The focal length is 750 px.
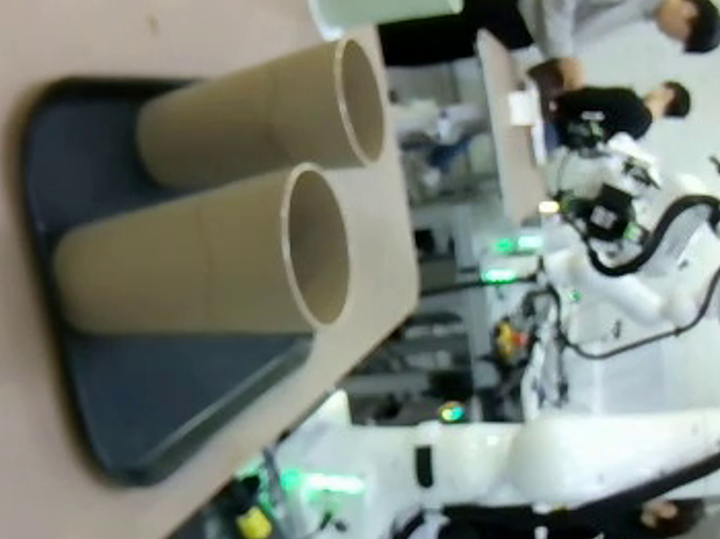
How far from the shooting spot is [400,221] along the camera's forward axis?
1.055m

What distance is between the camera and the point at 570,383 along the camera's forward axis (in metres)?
2.458

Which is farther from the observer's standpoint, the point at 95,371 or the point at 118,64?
the point at 118,64

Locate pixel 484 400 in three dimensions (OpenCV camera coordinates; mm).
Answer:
(395, 410, 2326)

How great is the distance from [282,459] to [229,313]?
63.8cm

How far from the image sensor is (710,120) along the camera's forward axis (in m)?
4.596

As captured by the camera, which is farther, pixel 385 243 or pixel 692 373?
pixel 692 373

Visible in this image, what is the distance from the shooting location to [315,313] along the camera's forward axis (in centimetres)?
39.7

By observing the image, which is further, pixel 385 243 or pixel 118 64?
pixel 385 243

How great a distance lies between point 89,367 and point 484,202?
7.189 ft

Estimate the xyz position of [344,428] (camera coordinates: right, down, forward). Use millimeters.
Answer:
(-21, 221, 1027)

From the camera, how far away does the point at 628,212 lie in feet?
3.643

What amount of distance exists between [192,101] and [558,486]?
0.635 metres

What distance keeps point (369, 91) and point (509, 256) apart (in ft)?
6.976

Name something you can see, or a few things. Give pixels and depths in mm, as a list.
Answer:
- tan cups (210,252): 359 mm

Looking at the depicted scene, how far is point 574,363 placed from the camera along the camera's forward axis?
2.501 m

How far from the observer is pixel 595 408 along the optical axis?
2.349m

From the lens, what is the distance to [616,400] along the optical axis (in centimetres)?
235.4
